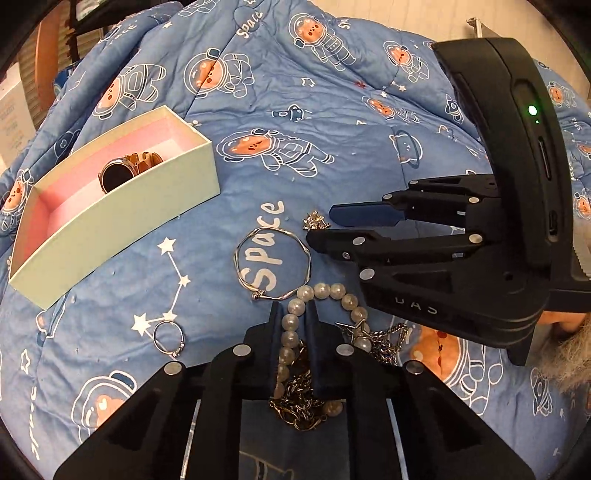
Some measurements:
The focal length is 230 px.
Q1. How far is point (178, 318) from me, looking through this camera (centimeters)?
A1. Depth: 11.2 cm.

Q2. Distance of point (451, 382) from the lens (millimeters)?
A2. It's about 98 mm away.

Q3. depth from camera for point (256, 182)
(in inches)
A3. Maybe 7.2 in.

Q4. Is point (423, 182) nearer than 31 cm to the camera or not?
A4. Yep

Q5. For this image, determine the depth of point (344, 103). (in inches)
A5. 12.1 in or so.

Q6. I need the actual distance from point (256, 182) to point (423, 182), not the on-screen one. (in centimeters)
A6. ~13.2 cm

